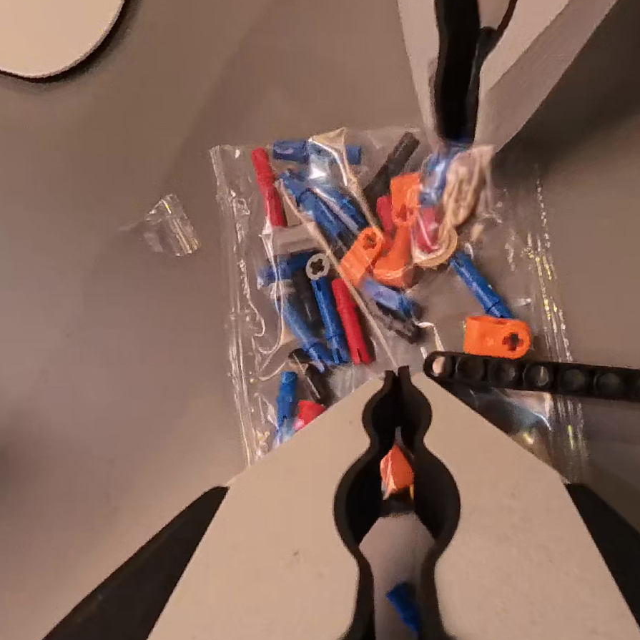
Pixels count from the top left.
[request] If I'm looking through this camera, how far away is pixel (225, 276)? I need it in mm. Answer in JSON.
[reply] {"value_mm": 182}
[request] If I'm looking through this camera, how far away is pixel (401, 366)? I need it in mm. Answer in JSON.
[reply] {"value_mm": 145}
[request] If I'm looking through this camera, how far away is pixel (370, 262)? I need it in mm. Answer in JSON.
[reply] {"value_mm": 158}
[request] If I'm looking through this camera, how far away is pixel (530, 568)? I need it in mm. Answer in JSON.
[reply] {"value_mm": 71}
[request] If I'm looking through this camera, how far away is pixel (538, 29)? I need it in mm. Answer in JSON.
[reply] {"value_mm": 116}
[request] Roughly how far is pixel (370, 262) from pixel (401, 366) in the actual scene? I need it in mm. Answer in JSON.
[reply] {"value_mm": 30}
